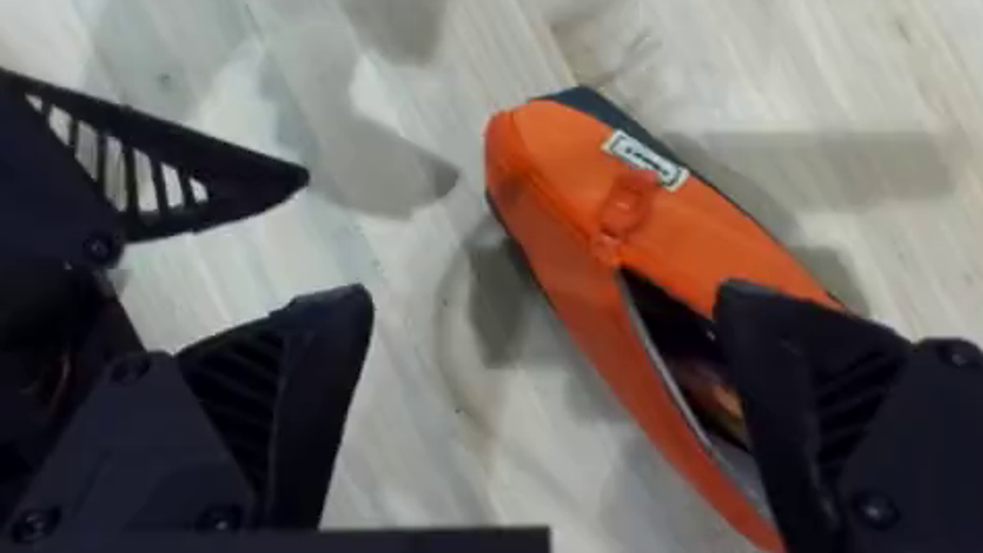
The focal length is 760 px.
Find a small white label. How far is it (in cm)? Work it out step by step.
Pixel: (623, 146)
Edges: (609, 139), (682, 182)
Span in pixels = √((682 − 609)² + (182 − 139)²) = 85 px
Real span ≈ 3.7 cm
Depth = focal length × real span / span in pixels = 760 × 3.7 / 85 = 33.1 cm
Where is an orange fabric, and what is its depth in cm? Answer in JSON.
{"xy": [597, 220], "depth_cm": 28.7}
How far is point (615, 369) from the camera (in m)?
0.327
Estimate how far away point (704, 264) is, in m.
0.293
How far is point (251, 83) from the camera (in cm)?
40.6
